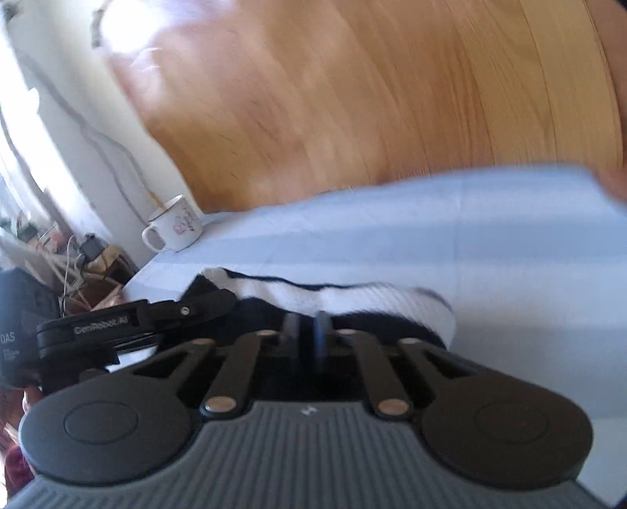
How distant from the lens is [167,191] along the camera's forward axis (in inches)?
25.09

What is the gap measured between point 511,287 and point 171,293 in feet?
1.311

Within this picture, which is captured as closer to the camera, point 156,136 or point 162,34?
point 162,34

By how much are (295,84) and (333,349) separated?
0.355 metres

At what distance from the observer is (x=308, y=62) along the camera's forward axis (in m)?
0.306

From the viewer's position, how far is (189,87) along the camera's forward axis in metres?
0.398

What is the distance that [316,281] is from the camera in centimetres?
26.7

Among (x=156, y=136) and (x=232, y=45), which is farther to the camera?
(x=156, y=136)

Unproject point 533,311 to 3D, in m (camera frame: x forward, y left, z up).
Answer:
(0.148, -0.144, -0.035)

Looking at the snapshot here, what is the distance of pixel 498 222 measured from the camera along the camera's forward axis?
0.222 metres

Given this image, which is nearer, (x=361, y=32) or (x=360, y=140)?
(x=361, y=32)

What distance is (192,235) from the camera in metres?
0.528

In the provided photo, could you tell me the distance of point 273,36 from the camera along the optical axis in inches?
11.56

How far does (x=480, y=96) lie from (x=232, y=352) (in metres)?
0.334

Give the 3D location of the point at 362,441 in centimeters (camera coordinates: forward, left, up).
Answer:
(4.7, -1.0, -3.5)

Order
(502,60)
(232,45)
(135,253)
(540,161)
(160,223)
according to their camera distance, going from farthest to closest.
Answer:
(135,253)
(160,223)
(232,45)
(540,161)
(502,60)

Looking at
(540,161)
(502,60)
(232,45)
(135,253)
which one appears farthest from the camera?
(135,253)

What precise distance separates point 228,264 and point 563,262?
37.1 cm

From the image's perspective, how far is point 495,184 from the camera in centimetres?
27.1

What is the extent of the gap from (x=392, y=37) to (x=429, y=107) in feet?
0.301

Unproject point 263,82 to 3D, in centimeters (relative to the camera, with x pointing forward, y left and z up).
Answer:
(34.9, 6.6, 24.3)

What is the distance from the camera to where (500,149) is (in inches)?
10.73

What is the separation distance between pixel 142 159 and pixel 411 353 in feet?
2.406
